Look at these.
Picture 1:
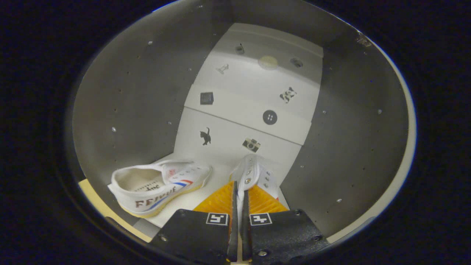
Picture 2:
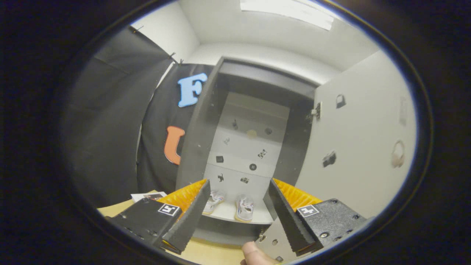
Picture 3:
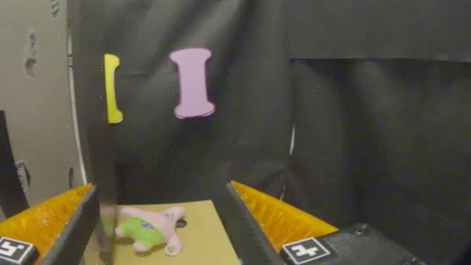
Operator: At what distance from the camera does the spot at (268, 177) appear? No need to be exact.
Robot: About 122cm.
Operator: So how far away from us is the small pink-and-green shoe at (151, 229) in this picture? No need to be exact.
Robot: About 67cm.
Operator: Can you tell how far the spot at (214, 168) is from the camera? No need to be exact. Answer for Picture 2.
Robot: About 57cm.
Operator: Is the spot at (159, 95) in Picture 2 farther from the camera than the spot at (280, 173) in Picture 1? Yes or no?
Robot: Yes.
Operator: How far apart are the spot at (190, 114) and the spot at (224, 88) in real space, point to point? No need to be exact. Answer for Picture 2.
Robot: About 45cm.
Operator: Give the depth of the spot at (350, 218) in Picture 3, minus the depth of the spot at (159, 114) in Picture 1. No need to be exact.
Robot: 67cm.
